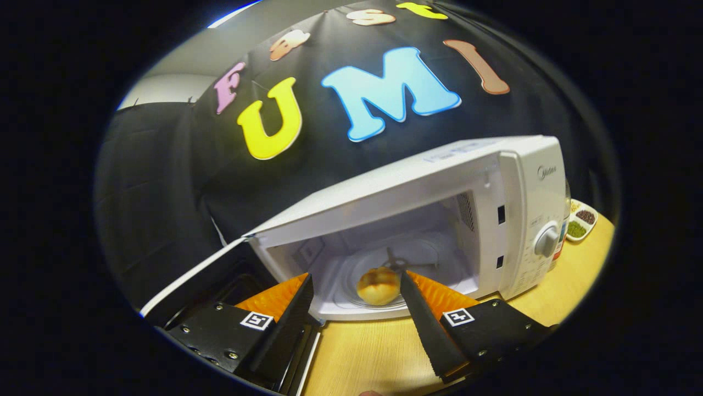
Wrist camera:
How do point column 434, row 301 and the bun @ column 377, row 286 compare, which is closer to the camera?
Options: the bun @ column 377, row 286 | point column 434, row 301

point column 434, row 301

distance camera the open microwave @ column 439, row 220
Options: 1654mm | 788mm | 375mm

375mm

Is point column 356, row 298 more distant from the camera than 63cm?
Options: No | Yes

No

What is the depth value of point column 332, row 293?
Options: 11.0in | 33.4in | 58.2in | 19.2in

11.0in

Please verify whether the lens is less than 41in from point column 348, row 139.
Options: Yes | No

Yes

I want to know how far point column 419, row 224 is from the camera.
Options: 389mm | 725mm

389mm

